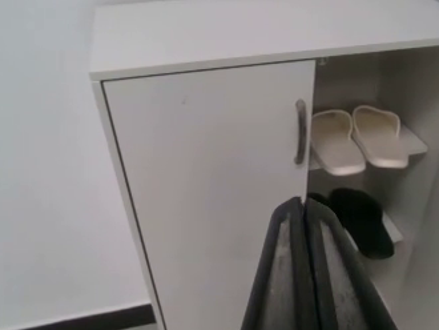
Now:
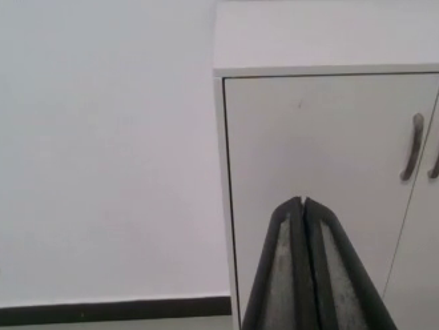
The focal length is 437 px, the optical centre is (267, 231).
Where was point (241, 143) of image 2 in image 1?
[131, 144]
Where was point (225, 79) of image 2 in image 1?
[103, 82]
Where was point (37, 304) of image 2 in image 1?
out of view
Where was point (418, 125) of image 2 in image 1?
[301, 111]
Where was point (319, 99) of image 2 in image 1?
[202, 94]
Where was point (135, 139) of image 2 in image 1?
[30, 153]
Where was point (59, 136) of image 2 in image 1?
out of view
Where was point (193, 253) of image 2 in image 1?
[112, 264]
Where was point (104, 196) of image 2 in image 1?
[6, 217]
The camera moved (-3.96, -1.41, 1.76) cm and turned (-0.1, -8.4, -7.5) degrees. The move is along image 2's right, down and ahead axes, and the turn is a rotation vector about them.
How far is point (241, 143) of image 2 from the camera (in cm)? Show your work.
In image 1: (131, 144)
Lens distortion: small
With the camera's turn undone = (131, 144) rotated by (0.1, 8.4, 7.5) degrees = (210, 134)
Disparity in x = 210 - 241 = -31 px
Pixels from centre = 210 - 267 = -57 px
Depth = (focal length × move right - pixels from centre × move ahead) / disparity = (437 × (-3.96) - (-57) × 1.76) / (-31) = (-1730.52 - (-100.32)) / (-31) = -1630.2 / (-31) = 52.6 cm
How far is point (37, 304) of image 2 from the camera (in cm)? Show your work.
In image 1: out of view, so can't triangulate
Estimated depth ≈ 110.9 cm
